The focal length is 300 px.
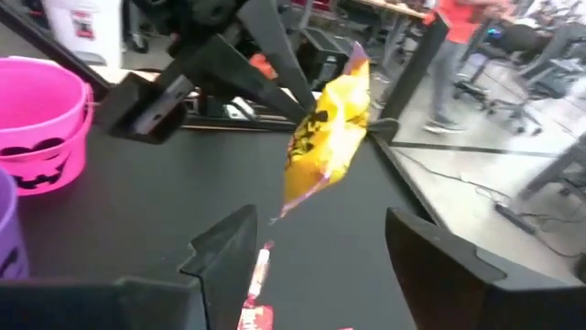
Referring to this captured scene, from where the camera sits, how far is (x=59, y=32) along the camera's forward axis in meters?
1.656

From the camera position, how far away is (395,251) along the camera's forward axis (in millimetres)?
94

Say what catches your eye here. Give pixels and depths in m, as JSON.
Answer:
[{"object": "packet", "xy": [329, 137], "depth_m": 0.112}]

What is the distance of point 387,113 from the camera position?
6.654ft

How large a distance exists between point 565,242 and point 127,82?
2.813 m

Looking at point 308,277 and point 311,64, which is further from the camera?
point 311,64

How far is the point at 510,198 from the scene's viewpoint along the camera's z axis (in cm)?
231.2

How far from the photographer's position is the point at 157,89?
18.1 centimetres

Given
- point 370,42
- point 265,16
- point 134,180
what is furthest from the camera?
point 370,42

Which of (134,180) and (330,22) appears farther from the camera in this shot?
(330,22)

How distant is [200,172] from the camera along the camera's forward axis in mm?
474

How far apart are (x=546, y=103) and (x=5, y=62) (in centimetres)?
468.3

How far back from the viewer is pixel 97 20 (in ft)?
5.501

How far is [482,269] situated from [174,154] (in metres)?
0.489

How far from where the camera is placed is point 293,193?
0.389 ft

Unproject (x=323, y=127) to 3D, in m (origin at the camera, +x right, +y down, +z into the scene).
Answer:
(0.011, -0.015, 0.116)

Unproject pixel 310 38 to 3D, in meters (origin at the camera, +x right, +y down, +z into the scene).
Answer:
(0.105, -0.922, 2.142)

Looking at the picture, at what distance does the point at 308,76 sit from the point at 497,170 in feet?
6.149
